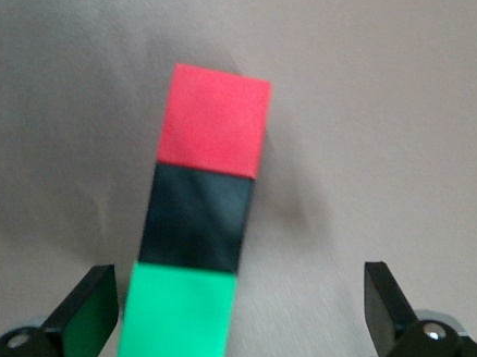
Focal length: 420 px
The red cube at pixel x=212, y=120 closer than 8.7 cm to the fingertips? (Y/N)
Y.

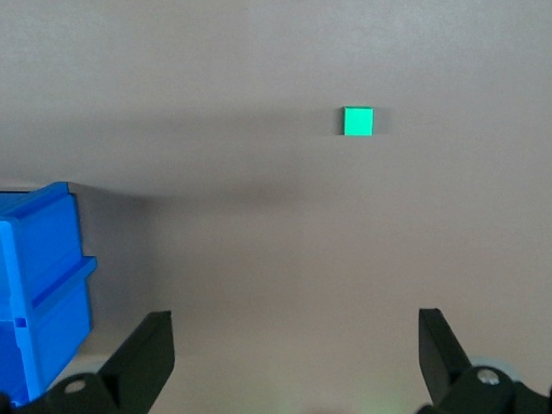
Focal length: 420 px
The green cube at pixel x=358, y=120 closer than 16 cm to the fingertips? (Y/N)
N.

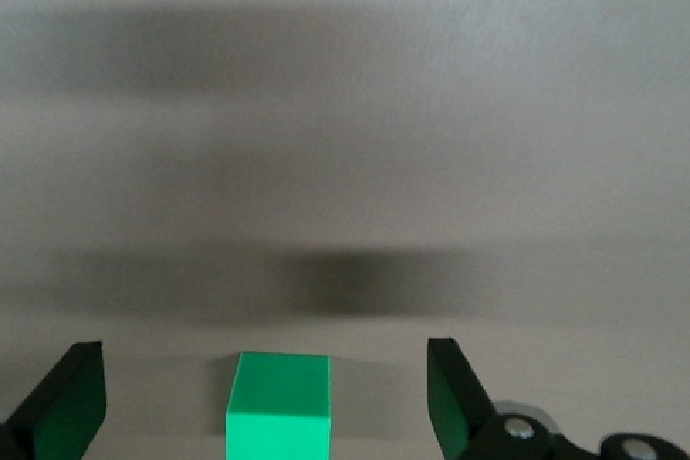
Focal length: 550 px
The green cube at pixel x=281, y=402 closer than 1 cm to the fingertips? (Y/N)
N.

